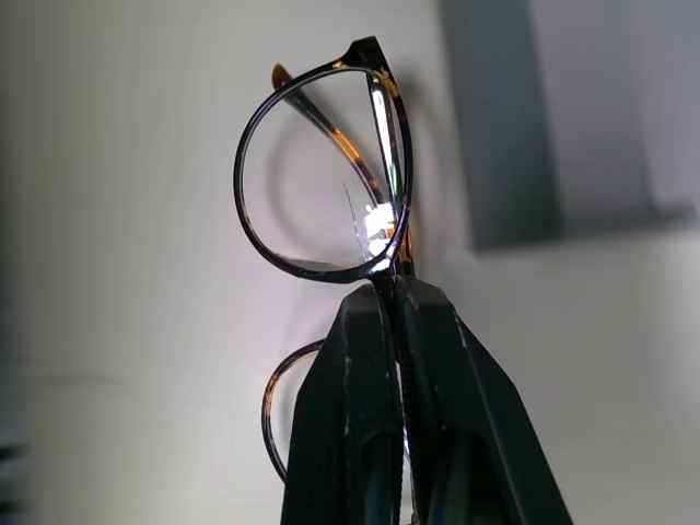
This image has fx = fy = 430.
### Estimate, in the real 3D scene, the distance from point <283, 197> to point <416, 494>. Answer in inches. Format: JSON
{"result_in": 3.5}

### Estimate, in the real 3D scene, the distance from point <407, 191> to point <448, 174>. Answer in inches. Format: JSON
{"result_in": 1.4}

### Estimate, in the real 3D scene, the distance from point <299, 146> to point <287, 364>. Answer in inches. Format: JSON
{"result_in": 2.6}

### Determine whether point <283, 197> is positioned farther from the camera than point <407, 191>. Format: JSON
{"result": true}

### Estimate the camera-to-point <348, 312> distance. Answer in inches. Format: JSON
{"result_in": 3.2}

